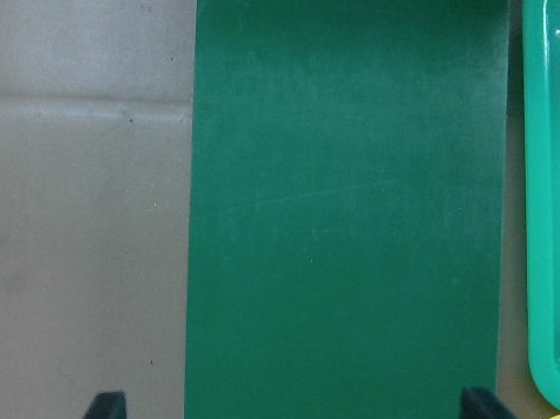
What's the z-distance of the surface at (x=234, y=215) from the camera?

10.1 in.

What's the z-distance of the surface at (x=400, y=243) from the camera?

10.2 in.

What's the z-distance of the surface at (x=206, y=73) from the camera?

10.0 in.

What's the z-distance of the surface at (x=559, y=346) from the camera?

13.1 in.

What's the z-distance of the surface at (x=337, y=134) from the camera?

10.2 in.

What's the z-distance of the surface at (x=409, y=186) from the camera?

10.2 in.

